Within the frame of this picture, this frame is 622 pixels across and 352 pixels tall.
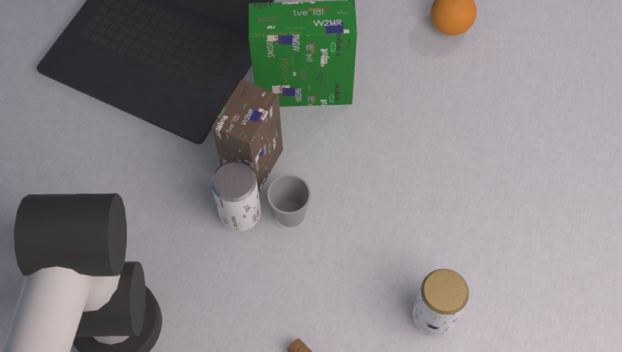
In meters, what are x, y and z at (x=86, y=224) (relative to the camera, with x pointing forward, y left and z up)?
(0.973, 0.261, -0.057)

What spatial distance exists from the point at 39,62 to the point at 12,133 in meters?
0.137

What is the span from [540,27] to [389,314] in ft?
1.954

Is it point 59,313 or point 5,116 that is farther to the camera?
point 5,116

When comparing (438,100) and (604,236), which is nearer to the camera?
(604,236)

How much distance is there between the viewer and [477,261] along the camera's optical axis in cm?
128.6

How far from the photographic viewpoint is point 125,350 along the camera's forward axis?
1195 millimetres

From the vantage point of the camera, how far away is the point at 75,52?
1.446 m

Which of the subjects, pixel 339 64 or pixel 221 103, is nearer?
pixel 339 64

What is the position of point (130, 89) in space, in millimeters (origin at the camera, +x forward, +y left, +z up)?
(1412, 305, 146)

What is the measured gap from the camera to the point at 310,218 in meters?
1.320

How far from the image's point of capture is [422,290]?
114.3 centimetres

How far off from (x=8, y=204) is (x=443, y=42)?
779 mm

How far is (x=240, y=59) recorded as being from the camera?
1.437m

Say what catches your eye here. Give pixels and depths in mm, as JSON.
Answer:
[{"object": "box", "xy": [250, 130], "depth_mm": 1190}, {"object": "can", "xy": [236, 196], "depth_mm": 1204}]

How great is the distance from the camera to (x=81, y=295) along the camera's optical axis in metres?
1.013

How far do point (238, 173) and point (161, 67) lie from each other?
31.8cm

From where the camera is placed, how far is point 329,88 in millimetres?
1360
